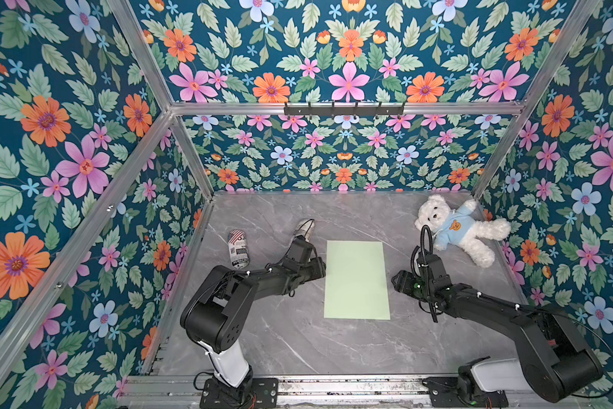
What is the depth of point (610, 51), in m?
0.68
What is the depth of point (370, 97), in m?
0.95
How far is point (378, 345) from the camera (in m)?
0.83
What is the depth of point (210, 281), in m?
0.52
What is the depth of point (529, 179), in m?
0.95
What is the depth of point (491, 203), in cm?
117.6
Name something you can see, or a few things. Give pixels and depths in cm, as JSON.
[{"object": "striped drink can", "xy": [239, 256], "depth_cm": 99.0}, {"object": "black hook rail", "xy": [380, 111], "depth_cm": 93.1}, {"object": "white teddy bear blue hoodie", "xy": [447, 225], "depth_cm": 102.9}]
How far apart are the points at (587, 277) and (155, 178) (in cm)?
130.5
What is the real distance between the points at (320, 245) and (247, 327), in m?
0.37
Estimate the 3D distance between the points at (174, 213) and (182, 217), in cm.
6.0
